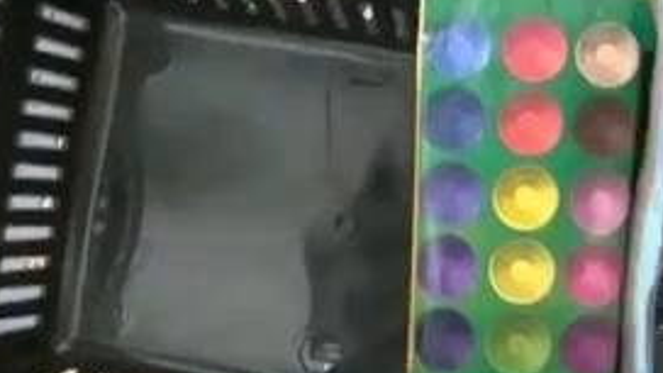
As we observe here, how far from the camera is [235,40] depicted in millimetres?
193

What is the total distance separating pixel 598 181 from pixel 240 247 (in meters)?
0.122

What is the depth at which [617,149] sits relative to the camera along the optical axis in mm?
82

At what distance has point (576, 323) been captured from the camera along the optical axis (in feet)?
0.274

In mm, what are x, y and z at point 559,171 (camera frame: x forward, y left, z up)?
(83, -25, 2)

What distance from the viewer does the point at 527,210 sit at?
0.084 m

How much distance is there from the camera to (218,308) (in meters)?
0.194

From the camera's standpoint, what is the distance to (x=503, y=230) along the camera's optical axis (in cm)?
8.5

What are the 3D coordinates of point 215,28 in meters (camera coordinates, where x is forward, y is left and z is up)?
(0.194, 0.026, 0.037)

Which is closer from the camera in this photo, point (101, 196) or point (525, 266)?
point (525, 266)

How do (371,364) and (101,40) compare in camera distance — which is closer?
(371,364)

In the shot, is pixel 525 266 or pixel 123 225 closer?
pixel 525 266

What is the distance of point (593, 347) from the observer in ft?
0.273

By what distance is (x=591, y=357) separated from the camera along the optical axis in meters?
0.083

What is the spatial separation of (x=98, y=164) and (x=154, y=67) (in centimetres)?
2.7

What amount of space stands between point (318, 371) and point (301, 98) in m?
0.065

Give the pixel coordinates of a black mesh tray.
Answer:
[20,145]

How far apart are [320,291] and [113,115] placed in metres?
0.064
